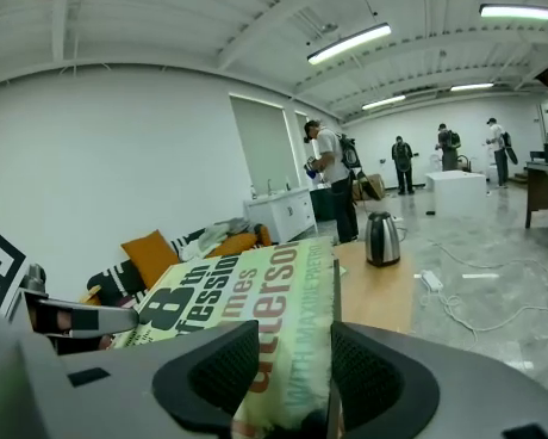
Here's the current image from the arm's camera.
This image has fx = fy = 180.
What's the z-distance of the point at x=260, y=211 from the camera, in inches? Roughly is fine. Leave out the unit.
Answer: 95
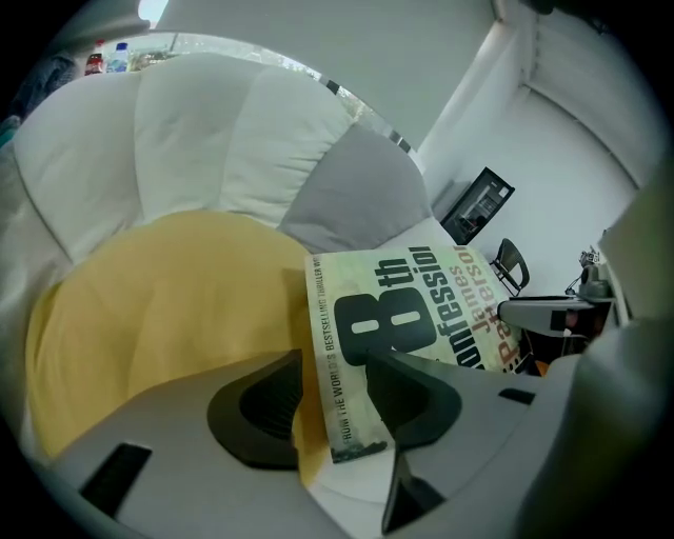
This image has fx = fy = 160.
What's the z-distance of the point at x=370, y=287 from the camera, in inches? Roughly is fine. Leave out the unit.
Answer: 5
